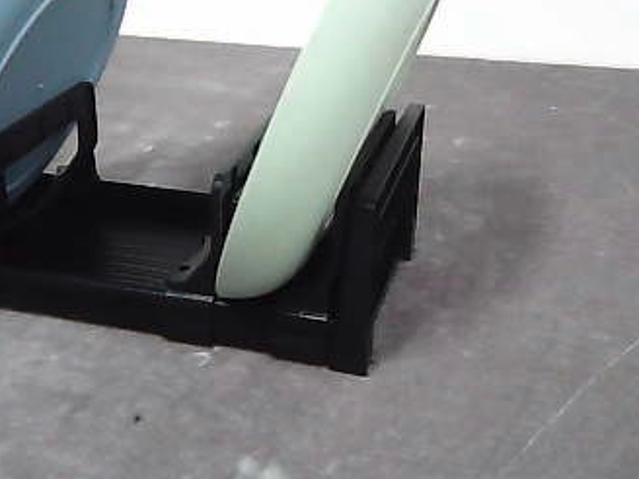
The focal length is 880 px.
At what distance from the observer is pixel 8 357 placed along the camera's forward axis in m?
0.372

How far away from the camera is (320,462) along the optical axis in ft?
1.041

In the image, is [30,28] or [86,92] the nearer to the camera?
[30,28]

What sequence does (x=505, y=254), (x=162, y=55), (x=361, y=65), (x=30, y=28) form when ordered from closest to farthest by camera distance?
1. (x=361, y=65)
2. (x=30, y=28)
3. (x=505, y=254)
4. (x=162, y=55)

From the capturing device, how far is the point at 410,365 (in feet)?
1.225

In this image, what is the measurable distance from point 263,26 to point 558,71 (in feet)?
0.852

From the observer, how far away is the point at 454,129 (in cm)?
62.3

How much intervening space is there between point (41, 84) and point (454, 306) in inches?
8.67

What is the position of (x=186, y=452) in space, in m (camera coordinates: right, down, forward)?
(-0.050, 0.080, 0.320)

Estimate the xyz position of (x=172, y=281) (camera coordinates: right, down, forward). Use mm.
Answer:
(-65, 18, 386)

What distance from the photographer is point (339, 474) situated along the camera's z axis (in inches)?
12.29

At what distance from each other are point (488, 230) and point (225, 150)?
0.196 m

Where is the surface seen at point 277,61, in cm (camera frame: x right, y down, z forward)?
(-3.6, -15.2, 76.8)

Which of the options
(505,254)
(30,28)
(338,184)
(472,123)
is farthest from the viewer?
(472,123)

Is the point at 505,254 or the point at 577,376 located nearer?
the point at 577,376

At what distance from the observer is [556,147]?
0.595 meters

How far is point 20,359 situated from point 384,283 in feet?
0.571

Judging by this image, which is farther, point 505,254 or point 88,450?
point 505,254

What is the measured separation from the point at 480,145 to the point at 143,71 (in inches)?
11.90

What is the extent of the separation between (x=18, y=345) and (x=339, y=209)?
159 mm

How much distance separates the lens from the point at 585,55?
759 mm

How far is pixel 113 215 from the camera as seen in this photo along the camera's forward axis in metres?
0.485

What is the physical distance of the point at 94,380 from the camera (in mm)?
359
